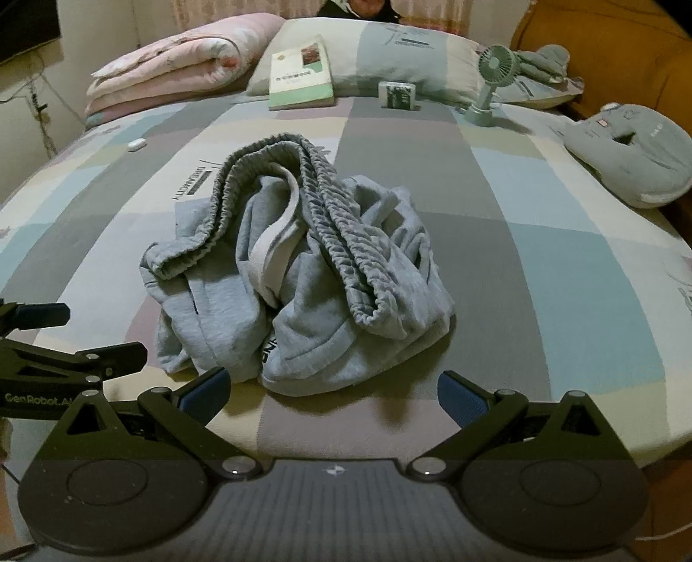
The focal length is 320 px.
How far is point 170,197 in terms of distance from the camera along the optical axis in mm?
451

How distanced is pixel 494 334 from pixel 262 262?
0.21 meters

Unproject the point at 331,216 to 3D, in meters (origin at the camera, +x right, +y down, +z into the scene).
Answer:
(-0.003, -0.050, 0.196)

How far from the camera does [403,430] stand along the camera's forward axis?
0.720 feet

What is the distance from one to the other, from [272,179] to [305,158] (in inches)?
1.39

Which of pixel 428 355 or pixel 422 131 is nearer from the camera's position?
pixel 428 355

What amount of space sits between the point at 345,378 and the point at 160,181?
19.67 inches

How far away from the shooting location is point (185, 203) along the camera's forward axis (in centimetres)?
31.9

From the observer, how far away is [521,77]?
751 millimetres

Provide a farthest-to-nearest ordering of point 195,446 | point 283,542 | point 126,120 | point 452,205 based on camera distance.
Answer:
point 126,120, point 452,205, point 195,446, point 283,542

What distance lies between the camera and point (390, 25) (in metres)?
0.68

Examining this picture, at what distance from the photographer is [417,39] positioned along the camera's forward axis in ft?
2.14

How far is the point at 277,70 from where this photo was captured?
711mm

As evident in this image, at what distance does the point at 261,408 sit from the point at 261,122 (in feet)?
2.10

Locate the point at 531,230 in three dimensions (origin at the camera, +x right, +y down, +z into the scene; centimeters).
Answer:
(25.3, -8.7, 35.6)

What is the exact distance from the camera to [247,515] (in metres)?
0.04

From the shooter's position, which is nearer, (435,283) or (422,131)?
(435,283)

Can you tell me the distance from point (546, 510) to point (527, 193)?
496mm

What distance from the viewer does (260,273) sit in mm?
213

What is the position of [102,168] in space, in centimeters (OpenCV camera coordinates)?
(-58.7, -32.2, 60.1)

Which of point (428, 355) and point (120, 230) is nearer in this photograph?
point (428, 355)

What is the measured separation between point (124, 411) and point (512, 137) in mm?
765

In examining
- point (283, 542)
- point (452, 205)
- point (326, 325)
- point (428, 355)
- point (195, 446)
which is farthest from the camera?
point (452, 205)
